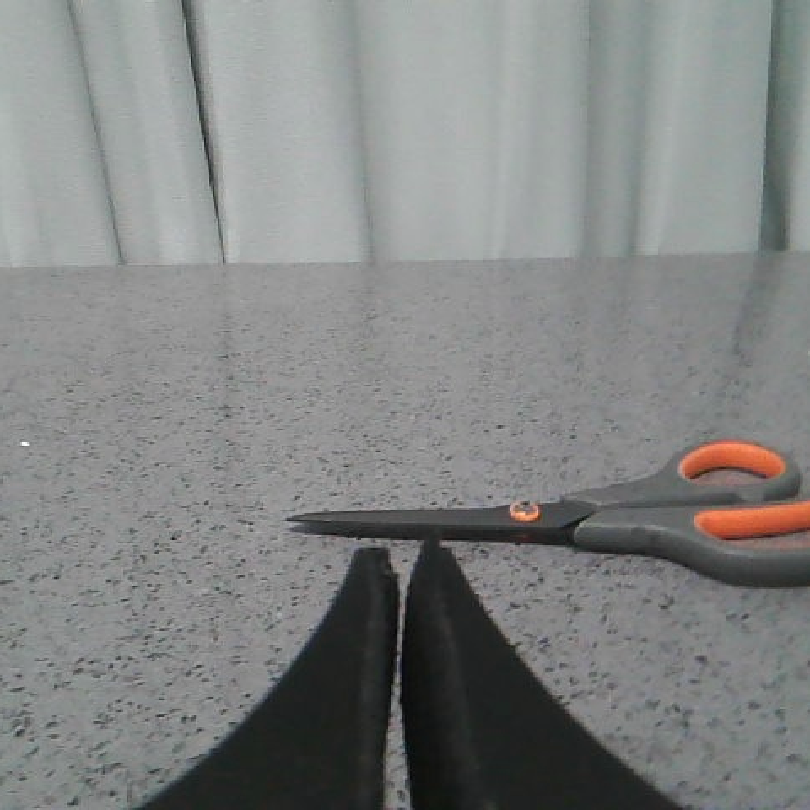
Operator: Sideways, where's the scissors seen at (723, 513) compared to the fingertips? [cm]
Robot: right: 11.1 centimetres
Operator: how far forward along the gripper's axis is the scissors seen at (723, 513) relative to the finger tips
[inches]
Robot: ~5.9 inches
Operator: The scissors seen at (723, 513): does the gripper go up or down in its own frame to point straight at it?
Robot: down
